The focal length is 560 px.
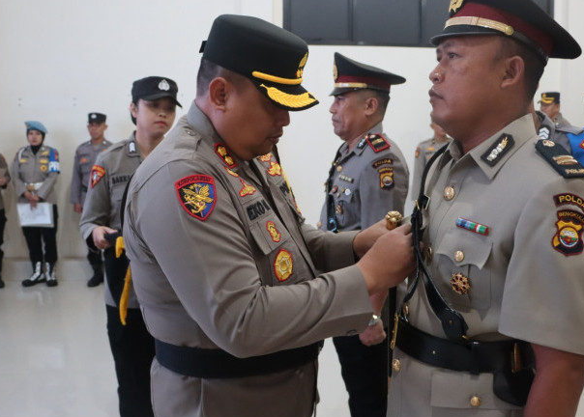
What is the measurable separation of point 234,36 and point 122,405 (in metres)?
1.86

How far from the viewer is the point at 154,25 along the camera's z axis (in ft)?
20.8

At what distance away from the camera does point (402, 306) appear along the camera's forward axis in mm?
1328

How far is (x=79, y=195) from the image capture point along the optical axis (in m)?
6.29

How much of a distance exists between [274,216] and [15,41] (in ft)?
20.2

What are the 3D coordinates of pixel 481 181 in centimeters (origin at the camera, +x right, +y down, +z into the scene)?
(40, -6, 116)

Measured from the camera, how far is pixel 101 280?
238 inches

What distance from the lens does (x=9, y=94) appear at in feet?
20.9

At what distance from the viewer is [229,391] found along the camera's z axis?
1269 millimetres

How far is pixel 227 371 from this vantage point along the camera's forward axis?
1259 mm

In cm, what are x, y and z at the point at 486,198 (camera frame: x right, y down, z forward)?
(40, -2, 112)

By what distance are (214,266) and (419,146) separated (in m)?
5.71

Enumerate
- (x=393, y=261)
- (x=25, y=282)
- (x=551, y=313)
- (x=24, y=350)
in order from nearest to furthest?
(x=551, y=313)
(x=393, y=261)
(x=24, y=350)
(x=25, y=282)

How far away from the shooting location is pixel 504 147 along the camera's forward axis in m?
1.14

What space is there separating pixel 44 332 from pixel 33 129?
8.64ft

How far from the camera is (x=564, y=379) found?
101cm

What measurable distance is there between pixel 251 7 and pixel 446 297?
562 cm

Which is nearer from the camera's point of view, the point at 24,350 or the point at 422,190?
the point at 422,190

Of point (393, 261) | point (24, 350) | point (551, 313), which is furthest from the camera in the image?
point (24, 350)

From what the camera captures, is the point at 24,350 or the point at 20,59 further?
the point at 20,59

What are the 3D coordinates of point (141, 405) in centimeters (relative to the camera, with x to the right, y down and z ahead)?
(-65, 86, 245)

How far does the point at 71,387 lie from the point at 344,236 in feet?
8.25
